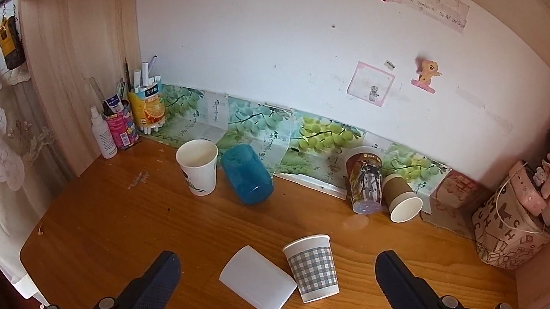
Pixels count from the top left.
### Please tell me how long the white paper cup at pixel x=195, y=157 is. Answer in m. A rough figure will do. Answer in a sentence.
I'd say 0.10 m.

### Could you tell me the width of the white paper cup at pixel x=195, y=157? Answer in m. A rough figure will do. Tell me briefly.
Something like 0.06 m.

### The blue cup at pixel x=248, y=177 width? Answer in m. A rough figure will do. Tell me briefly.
roughly 0.07 m

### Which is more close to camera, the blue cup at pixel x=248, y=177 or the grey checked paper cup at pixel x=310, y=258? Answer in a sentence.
The grey checked paper cup sits closer.

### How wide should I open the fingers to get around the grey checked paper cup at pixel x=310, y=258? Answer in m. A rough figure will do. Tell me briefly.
0.06 m, roughly.

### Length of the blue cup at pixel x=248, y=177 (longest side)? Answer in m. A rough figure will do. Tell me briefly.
close to 0.11 m

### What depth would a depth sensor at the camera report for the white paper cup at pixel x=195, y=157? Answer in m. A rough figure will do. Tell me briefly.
Somewhere near 0.39 m.

